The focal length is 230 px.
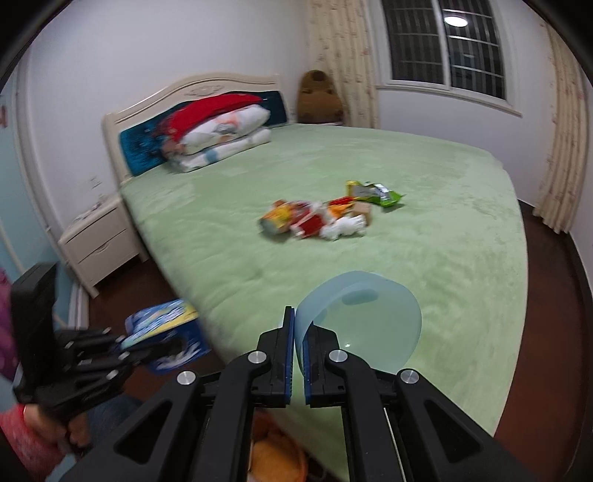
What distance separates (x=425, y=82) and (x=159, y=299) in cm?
284.6

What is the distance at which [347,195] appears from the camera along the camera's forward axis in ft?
1.749

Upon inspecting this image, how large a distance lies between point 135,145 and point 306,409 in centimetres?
182.0

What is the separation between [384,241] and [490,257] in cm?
21.7

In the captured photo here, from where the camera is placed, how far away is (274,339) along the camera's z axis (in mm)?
94

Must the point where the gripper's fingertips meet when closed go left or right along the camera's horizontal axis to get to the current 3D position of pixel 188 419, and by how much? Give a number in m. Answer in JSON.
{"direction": "left", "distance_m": 0.035}

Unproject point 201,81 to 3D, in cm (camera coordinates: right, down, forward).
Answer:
(-82.4, -147.5, 135.5)

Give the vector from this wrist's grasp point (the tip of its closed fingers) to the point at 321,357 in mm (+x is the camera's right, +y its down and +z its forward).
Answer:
(7, 3, -47)

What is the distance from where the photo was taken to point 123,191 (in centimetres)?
115.2

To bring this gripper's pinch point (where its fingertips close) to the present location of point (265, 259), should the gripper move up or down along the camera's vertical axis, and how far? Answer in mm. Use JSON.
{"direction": "up", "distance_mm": 33}

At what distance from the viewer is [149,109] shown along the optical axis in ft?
3.805

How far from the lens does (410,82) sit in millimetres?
1603

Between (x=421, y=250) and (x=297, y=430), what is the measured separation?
335 millimetres

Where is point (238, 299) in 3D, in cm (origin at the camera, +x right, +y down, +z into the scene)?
(-9.0, 6.1, 32.1)

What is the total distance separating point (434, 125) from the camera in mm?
1654

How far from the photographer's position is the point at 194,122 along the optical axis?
1038 millimetres

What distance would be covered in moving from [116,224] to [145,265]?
36.4cm

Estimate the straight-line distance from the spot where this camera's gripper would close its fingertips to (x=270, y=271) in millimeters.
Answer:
230

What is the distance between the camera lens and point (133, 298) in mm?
1084

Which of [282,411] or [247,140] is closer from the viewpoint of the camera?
[282,411]

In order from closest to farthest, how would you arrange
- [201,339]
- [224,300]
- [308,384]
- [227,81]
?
[308,384], [201,339], [224,300], [227,81]

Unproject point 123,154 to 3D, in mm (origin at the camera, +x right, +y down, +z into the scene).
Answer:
(-1260, -734, 1142)

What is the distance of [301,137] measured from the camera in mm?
1434

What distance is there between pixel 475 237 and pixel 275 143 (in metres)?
1.336

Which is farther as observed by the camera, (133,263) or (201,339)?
(133,263)

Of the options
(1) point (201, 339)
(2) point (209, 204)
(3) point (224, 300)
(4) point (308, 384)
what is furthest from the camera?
(2) point (209, 204)

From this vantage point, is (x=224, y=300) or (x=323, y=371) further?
(x=224, y=300)
